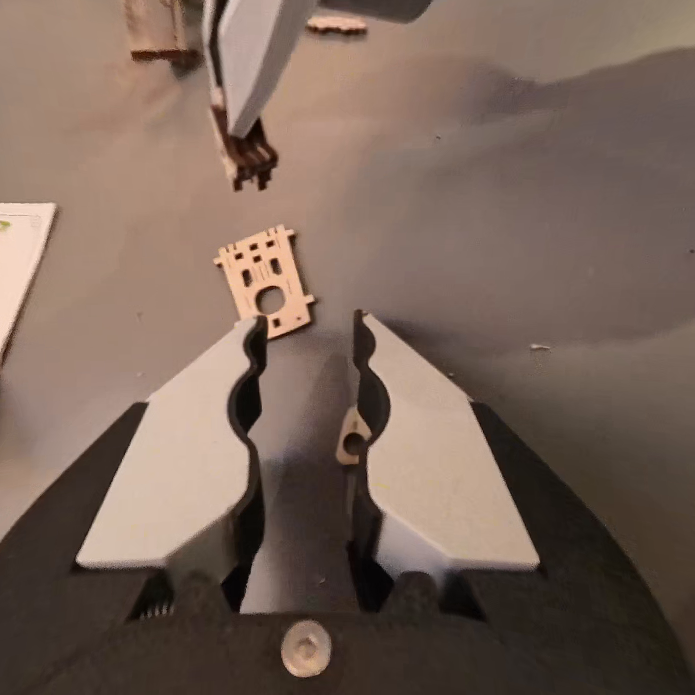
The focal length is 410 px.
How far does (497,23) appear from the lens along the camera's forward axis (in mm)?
203

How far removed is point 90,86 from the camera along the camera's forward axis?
8.78 inches

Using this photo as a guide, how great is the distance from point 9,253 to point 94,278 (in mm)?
53

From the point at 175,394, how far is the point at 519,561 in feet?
0.245

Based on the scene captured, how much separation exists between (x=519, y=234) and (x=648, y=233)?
4.4cm

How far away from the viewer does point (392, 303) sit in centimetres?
16.7

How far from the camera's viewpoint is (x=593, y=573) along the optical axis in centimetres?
6.3

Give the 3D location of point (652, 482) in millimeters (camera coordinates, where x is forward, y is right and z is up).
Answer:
(140, 95, -43)

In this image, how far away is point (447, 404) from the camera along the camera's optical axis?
0.095 m

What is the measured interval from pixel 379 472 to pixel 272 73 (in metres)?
0.112

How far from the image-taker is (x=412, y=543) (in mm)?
66

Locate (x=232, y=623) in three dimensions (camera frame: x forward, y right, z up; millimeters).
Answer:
(49, -15, -34)

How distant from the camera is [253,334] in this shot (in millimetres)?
119

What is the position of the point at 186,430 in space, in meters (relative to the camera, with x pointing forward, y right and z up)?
(0.082, -0.034, -0.017)

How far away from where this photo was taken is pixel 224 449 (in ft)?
0.257

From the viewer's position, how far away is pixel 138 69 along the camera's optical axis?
22.2 cm

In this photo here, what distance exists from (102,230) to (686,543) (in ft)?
0.847

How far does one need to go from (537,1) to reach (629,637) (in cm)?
24.9
